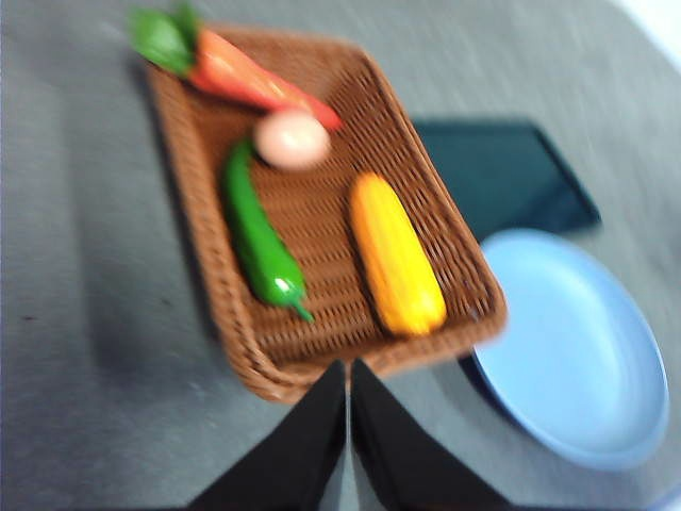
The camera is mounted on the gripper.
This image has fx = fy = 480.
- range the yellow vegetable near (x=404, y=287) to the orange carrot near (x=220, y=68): 20.9 centimetres
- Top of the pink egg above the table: 5.3 centimetres
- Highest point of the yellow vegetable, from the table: 5.5 centimetres
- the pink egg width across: 5.9 centimetres
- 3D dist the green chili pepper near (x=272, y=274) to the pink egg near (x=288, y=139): 11.8 centimetres
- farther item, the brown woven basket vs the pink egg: The pink egg
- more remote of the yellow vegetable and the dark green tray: The dark green tray
